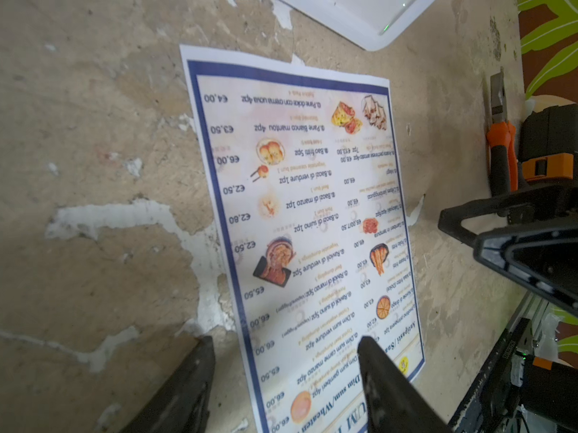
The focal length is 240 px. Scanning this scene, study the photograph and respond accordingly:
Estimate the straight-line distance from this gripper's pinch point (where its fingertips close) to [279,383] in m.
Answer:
0.034

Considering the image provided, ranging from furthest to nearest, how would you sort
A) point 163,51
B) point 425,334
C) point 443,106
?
1. point 443,106
2. point 425,334
3. point 163,51

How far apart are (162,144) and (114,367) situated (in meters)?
0.074

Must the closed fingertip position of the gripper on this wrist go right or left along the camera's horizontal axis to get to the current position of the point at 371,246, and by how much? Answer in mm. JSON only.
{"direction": "right", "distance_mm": 54}

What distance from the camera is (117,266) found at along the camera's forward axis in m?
0.082

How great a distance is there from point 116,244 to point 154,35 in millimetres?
72

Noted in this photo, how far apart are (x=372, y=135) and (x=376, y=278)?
0.091m

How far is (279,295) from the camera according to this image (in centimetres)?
11.8

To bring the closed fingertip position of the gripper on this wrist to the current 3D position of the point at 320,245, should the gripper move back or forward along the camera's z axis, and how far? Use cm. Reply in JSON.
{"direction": "forward", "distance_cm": 3.9}

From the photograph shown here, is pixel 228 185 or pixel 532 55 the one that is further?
pixel 532 55

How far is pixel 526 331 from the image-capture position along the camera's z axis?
1.180 ft

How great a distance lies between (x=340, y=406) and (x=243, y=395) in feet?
0.223

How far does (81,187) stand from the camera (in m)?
0.077

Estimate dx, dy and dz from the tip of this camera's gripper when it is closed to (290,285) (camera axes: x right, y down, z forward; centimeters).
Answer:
(0.0, -1.7, 2.7)

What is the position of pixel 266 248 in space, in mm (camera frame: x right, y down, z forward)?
(-11, 14, 115)

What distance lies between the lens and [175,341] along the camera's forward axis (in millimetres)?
92

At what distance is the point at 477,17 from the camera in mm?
297

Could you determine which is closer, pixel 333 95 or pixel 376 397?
pixel 376 397

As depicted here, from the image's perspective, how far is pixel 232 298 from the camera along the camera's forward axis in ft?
0.344

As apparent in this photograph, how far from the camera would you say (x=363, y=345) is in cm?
9.3

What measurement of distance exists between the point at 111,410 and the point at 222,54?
0.428ft

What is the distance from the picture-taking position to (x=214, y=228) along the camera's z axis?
0.331ft

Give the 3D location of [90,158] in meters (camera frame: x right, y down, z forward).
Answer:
(-0.064, -0.017, 0.078)

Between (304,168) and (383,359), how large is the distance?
0.087 meters

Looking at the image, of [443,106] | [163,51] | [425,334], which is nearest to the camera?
[163,51]

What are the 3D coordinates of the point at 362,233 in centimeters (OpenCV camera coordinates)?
(4.7, 1.0, 15.7)

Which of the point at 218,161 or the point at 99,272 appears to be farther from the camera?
the point at 218,161
